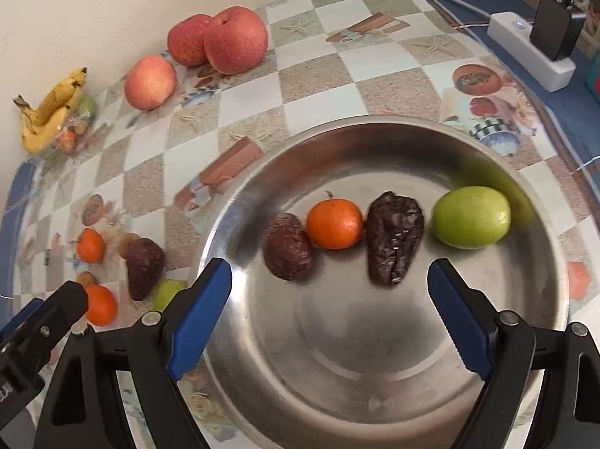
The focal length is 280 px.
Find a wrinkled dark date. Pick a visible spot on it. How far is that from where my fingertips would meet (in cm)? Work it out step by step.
Where the fingertips would meet: pixel (330, 263), depth ≈ 12.9 cm
Wrinkled dark date: pixel (395, 219), depth ≈ 15.1 cm
Forward = object depth − fingertip depth = 15.1 − 12.9 = 2.2 cm
Right of the fingertips ≈ 3.7 cm
Down from the fingertips ≈ -1.8 cm
Total distance = √(forward² + right² + down²) = √(2.2² + 3.7² + (-1.8)²) = 4.7 cm
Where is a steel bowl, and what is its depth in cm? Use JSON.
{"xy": [330, 366], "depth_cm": 14.8}
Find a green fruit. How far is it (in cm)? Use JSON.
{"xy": [470, 217], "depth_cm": 14.3}
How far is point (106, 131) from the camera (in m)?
0.311
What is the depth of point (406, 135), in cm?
18.4
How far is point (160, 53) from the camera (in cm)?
37.5
